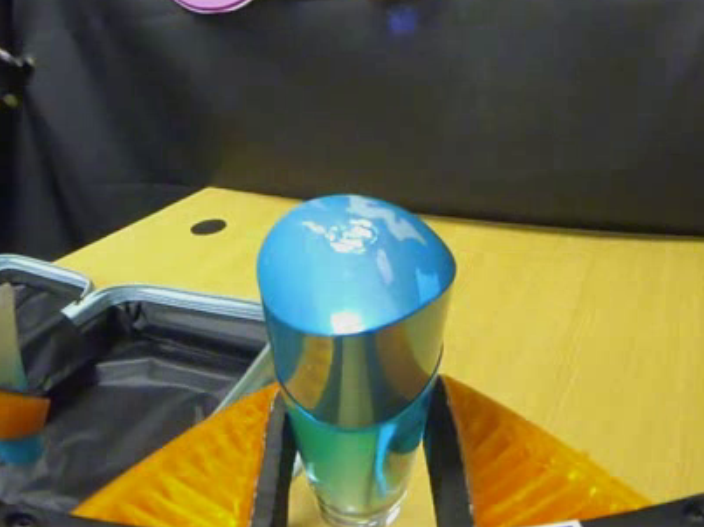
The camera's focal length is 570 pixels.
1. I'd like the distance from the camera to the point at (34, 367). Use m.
0.473 meters
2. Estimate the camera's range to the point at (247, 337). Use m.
0.487 meters
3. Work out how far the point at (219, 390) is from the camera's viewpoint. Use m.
0.492 meters
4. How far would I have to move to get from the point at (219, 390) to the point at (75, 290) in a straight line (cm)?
22.9 centimeters
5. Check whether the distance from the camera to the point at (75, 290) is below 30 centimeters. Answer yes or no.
no
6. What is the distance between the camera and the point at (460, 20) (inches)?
22.5 inches
